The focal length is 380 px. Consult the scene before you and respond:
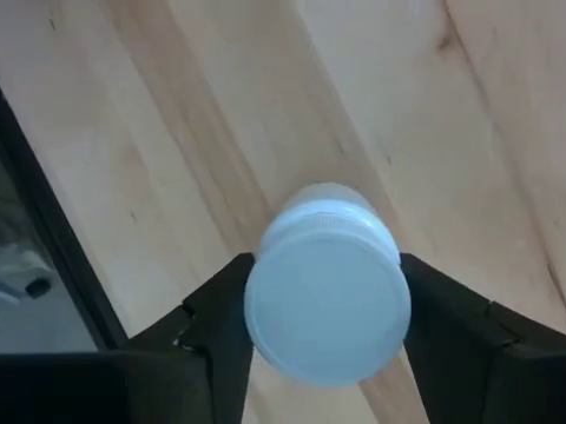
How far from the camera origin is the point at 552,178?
0.411 feet

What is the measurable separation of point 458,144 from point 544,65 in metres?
0.036

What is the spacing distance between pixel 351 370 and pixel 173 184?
0.380 ft

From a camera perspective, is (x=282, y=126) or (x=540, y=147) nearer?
(x=540, y=147)

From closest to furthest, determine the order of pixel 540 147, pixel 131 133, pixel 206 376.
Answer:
pixel 206 376 → pixel 540 147 → pixel 131 133

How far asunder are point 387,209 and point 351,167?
2.0 centimetres

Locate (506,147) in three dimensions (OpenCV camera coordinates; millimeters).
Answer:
(77, -22, 128)

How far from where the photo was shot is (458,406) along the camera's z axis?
0.231ft

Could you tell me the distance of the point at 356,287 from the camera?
0.081 metres

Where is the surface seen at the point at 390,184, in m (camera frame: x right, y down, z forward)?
(0.040, -0.010, 0.141)

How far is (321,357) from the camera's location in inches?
3.27

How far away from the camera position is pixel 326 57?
141 mm

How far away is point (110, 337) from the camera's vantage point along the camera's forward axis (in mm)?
193

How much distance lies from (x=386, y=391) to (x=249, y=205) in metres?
0.095

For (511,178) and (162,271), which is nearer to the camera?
(511,178)

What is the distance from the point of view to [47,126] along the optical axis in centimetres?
18.4

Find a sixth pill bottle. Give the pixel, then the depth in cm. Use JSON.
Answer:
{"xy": [327, 299], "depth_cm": 8.1}

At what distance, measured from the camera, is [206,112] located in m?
0.159
